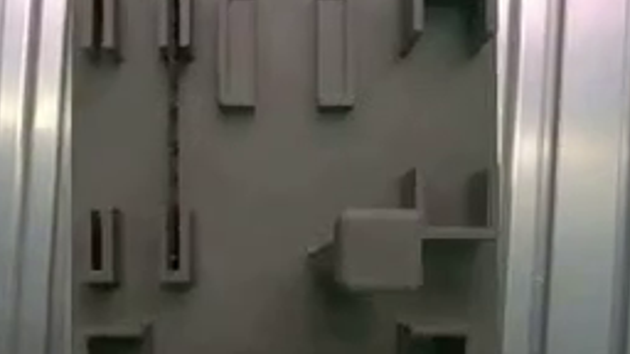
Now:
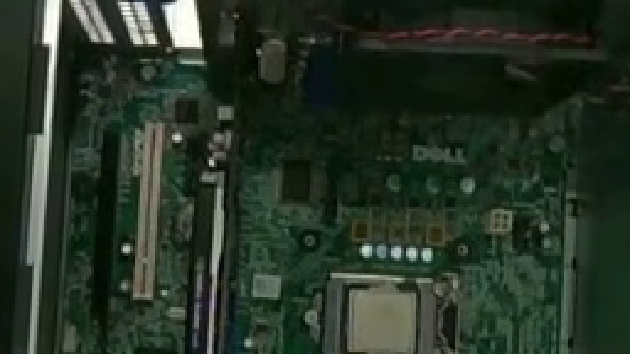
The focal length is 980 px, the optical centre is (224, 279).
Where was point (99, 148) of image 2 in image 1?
out of view
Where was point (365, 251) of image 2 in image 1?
out of view
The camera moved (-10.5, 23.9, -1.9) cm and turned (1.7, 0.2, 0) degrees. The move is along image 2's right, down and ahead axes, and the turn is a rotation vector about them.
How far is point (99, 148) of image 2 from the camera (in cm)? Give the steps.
In image 1: out of view, so can't triangulate
Estimated depth ≈ 48.5 cm
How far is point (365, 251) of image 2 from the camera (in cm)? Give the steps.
In image 1: out of view, so can't triangulate
Estimated depth ≈ 47.5 cm
